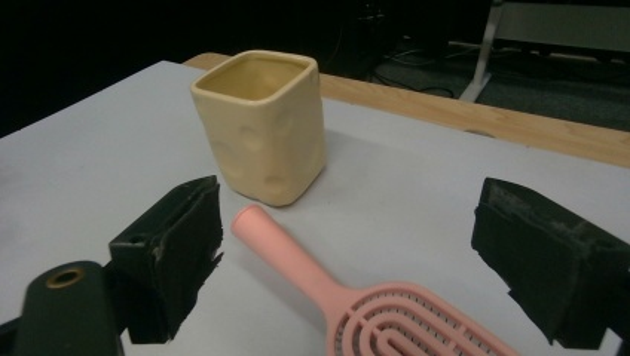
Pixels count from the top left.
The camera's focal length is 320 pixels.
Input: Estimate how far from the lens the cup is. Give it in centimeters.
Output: approximately 22.6 centimeters
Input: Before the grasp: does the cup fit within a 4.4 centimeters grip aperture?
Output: nope
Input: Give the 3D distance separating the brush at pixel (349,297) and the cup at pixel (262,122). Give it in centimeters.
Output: approximately 13.0 centimeters
